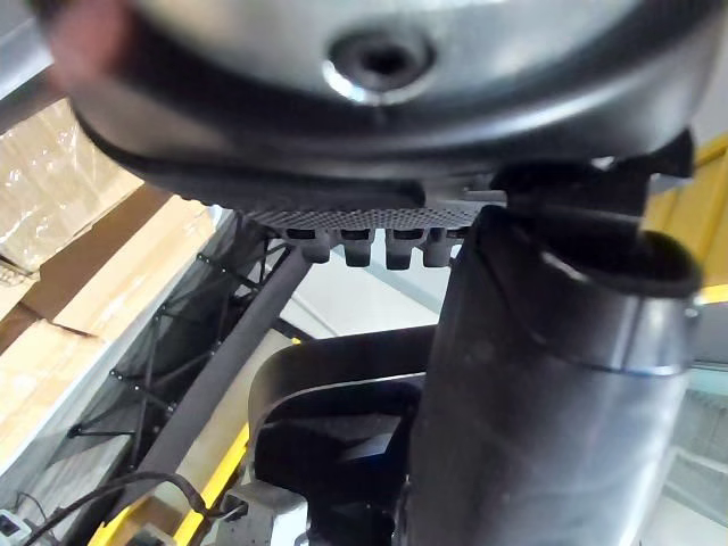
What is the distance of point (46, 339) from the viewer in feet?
1.414

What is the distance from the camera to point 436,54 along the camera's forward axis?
1.54 inches

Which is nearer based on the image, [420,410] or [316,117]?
[316,117]

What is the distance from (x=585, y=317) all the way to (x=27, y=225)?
0.481m

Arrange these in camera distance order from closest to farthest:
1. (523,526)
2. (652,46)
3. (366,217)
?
(652,46)
(523,526)
(366,217)

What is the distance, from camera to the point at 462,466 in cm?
6.3

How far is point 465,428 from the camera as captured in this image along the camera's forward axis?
0.201 ft

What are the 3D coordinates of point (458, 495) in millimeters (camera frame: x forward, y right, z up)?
(65, 15, -39)

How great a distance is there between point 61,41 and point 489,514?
94 mm

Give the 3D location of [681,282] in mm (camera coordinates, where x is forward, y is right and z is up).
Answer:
(44, 39, 1)

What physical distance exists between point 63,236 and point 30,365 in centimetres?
18.6

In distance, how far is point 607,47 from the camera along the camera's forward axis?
3.7 cm

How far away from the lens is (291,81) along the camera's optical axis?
0.139ft

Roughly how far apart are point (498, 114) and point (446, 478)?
0.209ft

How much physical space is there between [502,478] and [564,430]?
15 mm

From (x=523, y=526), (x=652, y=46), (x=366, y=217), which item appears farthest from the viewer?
(x=366, y=217)

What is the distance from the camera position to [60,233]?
372mm

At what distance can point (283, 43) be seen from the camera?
3.9 cm

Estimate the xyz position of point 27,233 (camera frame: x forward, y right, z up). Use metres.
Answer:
(0.338, -0.355, 0.059)

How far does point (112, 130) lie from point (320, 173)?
0.101 ft

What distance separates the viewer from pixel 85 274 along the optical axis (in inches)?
17.38

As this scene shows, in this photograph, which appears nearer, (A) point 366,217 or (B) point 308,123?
(B) point 308,123
